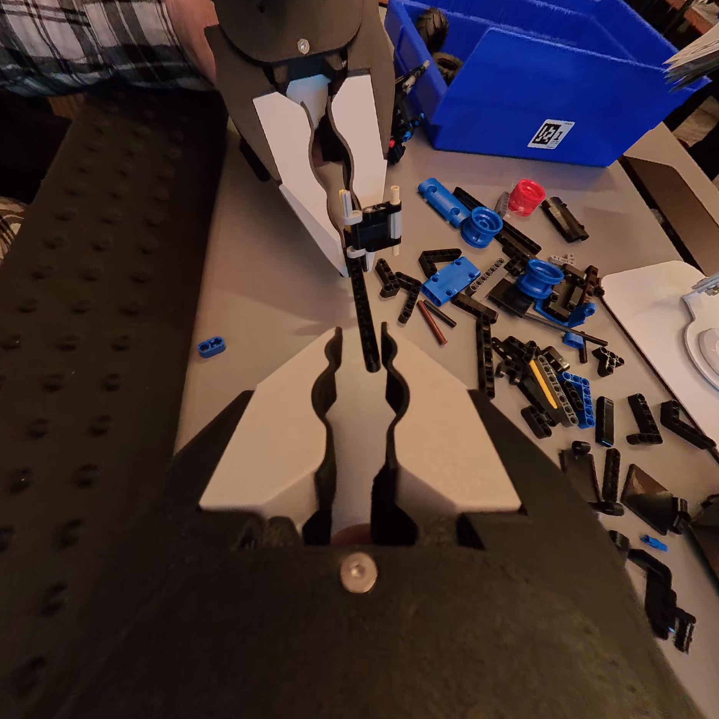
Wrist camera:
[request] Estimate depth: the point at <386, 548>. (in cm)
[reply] 5.3 centimetres
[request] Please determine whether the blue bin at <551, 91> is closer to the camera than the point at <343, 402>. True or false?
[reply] false
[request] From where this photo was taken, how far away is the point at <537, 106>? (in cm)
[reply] 31.2 centimetres
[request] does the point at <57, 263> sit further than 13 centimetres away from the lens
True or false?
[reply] true
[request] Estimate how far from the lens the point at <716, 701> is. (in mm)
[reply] 167 millimetres
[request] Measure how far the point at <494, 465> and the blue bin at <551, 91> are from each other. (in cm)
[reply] 39.7 centimetres
